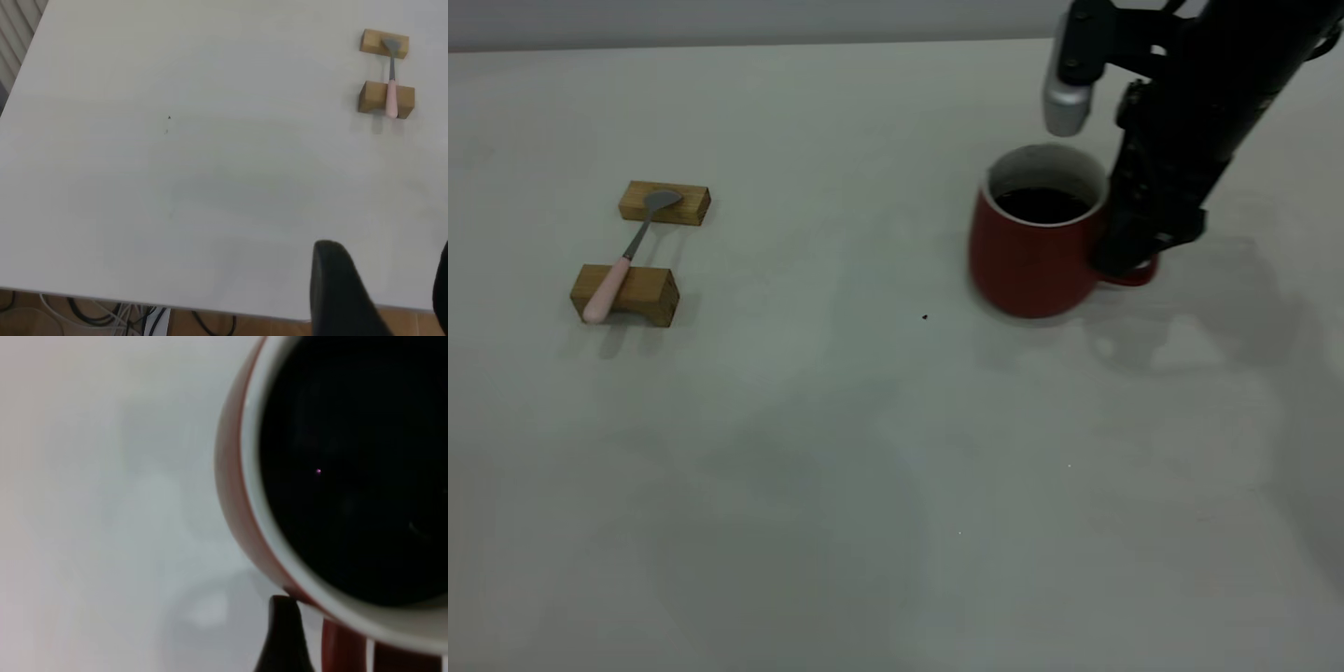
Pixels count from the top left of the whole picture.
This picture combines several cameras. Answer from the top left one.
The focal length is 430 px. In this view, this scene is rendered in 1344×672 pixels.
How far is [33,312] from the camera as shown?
1.195 meters

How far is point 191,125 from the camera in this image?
0.555 metres

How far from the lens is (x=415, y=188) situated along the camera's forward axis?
51.7cm

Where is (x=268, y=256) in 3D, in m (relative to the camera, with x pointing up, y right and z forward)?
(-0.094, 0.045, 0.483)

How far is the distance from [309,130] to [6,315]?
106.0 cm

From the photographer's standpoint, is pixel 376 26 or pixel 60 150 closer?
pixel 60 150

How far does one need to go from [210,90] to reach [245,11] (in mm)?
147

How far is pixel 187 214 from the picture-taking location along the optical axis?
19.84 inches

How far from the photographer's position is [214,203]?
509mm

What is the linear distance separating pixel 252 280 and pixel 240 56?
31.1 cm

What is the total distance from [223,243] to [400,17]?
1.387 ft

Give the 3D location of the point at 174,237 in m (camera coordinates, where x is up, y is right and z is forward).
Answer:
(-0.074, -0.062, 0.492)

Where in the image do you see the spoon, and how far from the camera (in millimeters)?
(391,87), 534 millimeters

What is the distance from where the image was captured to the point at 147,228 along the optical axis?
0.497 meters

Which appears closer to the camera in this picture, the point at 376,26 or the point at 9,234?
the point at 9,234

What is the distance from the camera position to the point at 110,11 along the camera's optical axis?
25.02 inches

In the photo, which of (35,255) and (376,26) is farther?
(376,26)

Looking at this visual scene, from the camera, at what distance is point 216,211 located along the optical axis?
1.656 feet
